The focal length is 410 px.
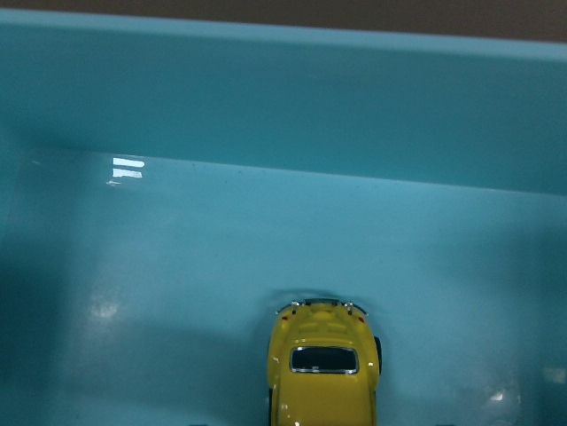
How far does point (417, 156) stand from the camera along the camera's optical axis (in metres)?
0.18

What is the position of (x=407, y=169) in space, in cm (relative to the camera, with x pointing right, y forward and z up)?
(5.8, 19.1, 2.0)

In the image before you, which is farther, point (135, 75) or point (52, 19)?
point (135, 75)

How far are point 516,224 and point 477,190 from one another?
0.078ft

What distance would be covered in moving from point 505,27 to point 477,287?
138mm

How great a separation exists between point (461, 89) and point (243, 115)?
7.9cm

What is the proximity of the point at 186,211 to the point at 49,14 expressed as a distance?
107 mm

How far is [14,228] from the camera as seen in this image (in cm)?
21.2

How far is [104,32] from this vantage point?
0.12 meters

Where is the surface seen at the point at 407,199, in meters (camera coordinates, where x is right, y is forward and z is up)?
(0.061, 0.201, 0.006)

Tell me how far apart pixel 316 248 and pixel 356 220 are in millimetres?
24

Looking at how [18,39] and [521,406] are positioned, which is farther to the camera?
[521,406]

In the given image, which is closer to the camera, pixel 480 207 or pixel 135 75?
pixel 135 75

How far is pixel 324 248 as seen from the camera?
19.9 centimetres

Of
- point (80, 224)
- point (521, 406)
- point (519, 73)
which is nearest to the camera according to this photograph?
point (519, 73)

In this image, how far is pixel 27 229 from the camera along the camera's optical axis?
21.2 centimetres

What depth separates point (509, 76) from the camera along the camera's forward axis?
11.9 centimetres

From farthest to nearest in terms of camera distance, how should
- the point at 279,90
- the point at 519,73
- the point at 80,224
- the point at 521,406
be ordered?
1. the point at 80,224
2. the point at 521,406
3. the point at 279,90
4. the point at 519,73

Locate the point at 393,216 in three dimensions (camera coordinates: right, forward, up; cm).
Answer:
(5.4, 20.0, -0.2)

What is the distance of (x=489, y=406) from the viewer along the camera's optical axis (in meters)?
0.18

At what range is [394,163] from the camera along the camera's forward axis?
18.7 cm

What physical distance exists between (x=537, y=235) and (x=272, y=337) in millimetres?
134

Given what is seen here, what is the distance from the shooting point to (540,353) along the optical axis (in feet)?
0.60
